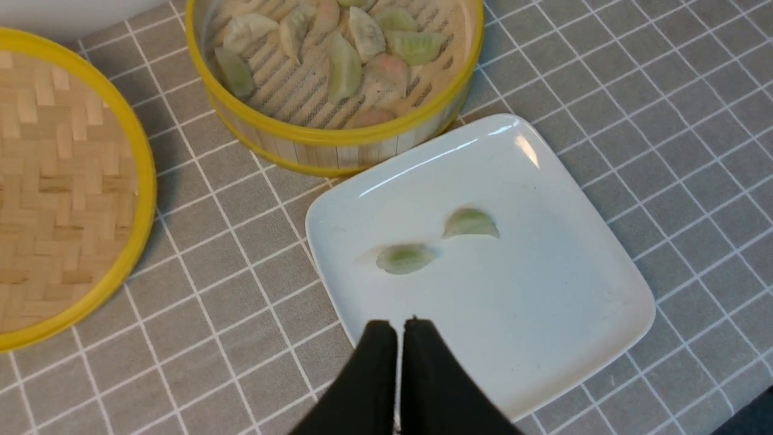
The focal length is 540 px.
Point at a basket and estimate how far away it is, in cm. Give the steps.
Position in the image: (76, 159)
Opposite edges: (77, 55), (77, 321)
Apparent size = 321 - 55 = 266 px
Real size: about 21.6 cm
Depth = focal length * real size / apparent size = 540 * 21.6 / 266 = 43.8 cm
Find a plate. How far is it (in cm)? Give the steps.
Position in the image: (535, 299)
Opposite edges: (403, 154), (551, 399)
Apparent size = sqrt((551 - 403)^2 + (399 - 154)^2) = 286 px
Real size: about 23.7 cm
Depth = focal length * real size / apparent size = 540 * 23.7 / 286 = 44.7 cm
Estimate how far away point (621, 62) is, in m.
0.559
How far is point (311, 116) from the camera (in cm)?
48.7
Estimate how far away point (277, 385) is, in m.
0.427
